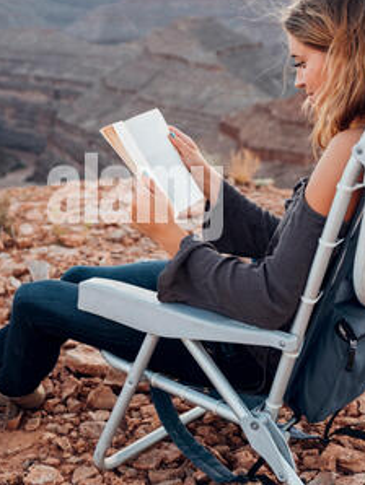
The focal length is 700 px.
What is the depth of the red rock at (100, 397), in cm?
228.3
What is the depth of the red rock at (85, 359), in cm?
244.5
